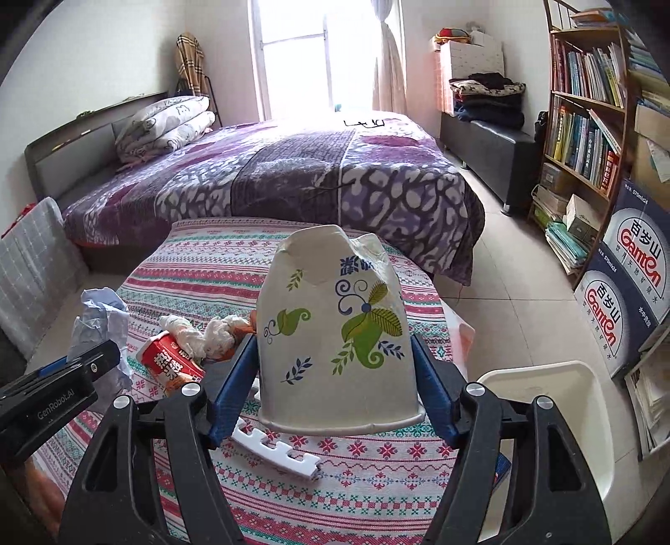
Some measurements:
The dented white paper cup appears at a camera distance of 94 millimetres.
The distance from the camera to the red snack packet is 208 millimetres.
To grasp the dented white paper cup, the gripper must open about 61 millimetres.
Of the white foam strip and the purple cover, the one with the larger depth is the purple cover.
